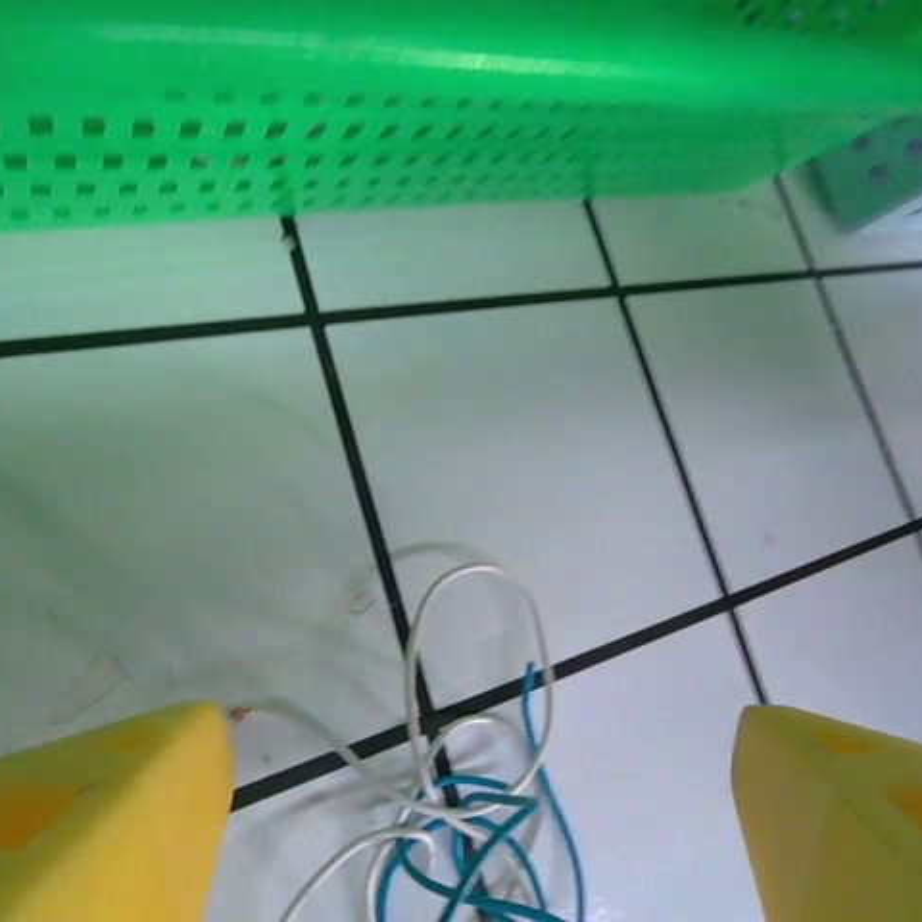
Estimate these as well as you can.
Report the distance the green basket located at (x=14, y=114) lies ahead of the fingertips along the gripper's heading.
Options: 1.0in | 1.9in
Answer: 1.9in
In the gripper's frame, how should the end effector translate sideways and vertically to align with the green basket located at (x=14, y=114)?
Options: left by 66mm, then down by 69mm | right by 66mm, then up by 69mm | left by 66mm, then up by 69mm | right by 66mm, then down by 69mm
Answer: left by 66mm, then up by 69mm
